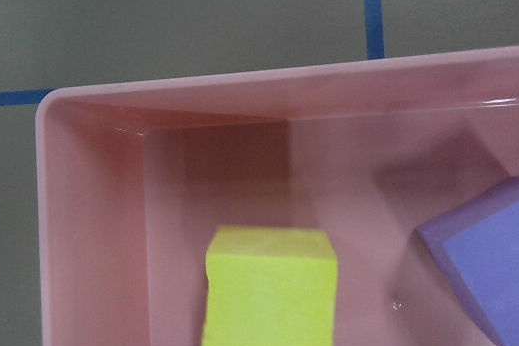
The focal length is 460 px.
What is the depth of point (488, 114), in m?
0.260
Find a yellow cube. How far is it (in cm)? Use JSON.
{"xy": [271, 275], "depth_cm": 22.4}
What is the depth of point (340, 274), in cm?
27.5
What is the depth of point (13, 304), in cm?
32.7
